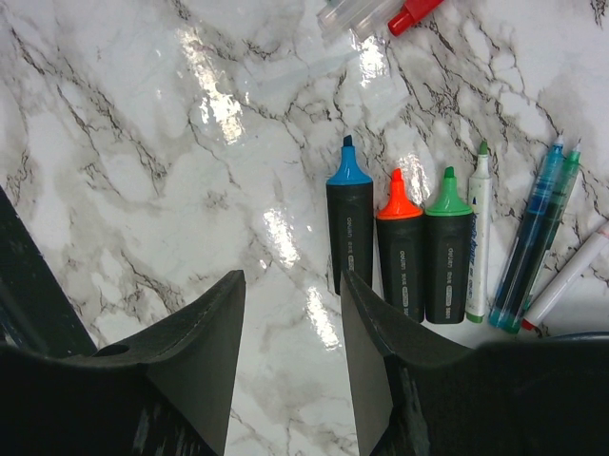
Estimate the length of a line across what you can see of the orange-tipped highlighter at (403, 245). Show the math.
Physical span ≈ 2.6 cm
Endpoints: (379, 245), (422, 245)
Apparent span = 422 - 379 = 43 px
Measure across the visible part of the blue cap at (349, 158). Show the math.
Physical span ≈ 2.8 cm
Endpoints: (349, 135), (349, 184)
Apparent span = 184 - 135 = 49 px
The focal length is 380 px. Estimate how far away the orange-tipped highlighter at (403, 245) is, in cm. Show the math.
Distance from the camera = focal length × physical span / apparent span = 380 × 2.6 / 43 = 23.0 cm
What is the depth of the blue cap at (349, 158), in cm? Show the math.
Distance from the camera = focal length × physical span / apparent span = 380 × 2.8 / 49 = 21.7 cm
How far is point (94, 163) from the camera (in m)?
0.244
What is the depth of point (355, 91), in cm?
21.4
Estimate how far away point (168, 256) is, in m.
0.256
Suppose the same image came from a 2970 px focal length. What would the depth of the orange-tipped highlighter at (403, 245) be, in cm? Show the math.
Distance from the camera = focal length × physical span / apparent span = 2970 × 2.6 / 43 = 179.6 cm
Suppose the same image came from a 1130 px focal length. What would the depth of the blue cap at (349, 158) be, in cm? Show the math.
Distance from the camera = focal length × physical span / apparent span = 1130 × 2.8 / 49 = 64.6 cm
